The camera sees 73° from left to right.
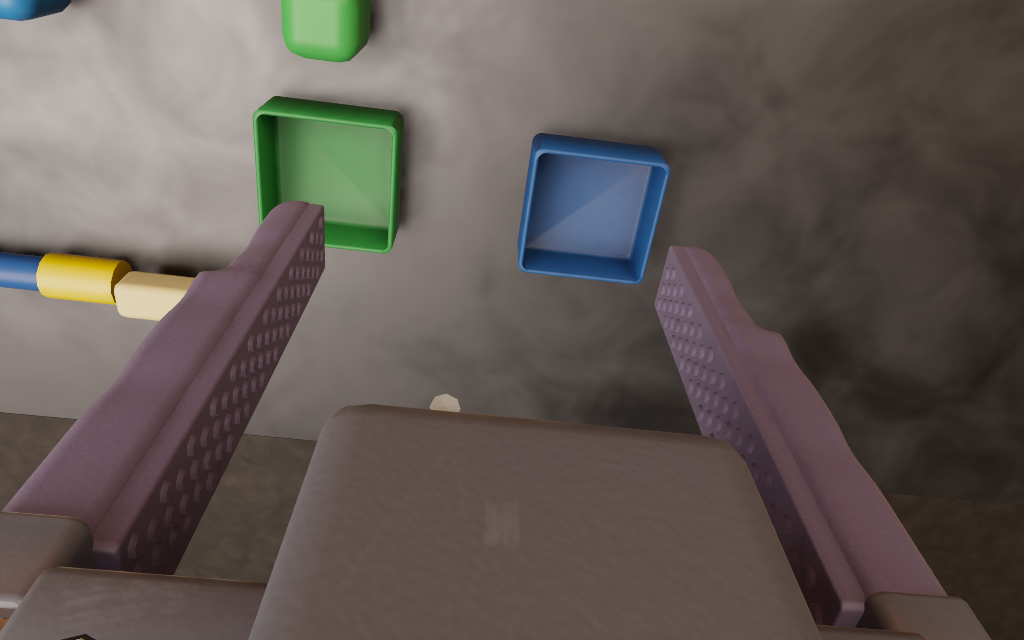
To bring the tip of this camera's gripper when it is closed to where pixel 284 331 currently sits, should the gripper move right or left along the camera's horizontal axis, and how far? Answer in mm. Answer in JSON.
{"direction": "left", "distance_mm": 40}

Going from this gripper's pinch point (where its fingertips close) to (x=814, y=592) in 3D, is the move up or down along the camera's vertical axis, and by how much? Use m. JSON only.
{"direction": "down", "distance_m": 0.049}

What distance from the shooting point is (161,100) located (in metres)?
0.363

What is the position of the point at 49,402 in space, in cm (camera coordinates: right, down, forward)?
(-30.7, 5.5, 46.3)

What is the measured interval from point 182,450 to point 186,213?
13.57 inches

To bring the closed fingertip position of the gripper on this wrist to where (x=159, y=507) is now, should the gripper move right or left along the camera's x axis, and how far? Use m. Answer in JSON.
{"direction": "left", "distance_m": 0.039}

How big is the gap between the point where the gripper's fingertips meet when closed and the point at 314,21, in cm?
19.4

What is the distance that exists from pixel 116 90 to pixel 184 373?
0.328 metres

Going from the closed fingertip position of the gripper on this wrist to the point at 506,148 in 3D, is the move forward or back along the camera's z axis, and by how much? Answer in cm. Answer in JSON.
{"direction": "forward", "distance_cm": 21.0}

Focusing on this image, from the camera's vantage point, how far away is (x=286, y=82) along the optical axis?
359 mm

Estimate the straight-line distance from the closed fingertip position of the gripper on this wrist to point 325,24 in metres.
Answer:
0.192

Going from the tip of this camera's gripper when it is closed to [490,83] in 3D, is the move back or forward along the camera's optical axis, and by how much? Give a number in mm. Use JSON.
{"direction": "forward", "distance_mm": 192}

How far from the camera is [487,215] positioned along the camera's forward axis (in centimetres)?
39.7

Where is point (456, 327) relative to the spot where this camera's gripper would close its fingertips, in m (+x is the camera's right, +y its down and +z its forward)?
(-0.031, 0.020, 0.268)

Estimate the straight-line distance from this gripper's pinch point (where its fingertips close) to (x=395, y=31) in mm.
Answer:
226

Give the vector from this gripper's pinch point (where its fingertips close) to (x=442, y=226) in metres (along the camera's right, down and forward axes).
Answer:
(-0.036, -0.038, 0.233)

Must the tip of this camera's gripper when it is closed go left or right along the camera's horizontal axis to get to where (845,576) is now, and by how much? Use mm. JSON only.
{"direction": "right", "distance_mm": 44}

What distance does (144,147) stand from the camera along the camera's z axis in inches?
14.78

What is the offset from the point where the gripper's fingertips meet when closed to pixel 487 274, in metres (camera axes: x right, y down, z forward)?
(-0.011, -0.012, 0.249)

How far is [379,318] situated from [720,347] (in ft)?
1.072
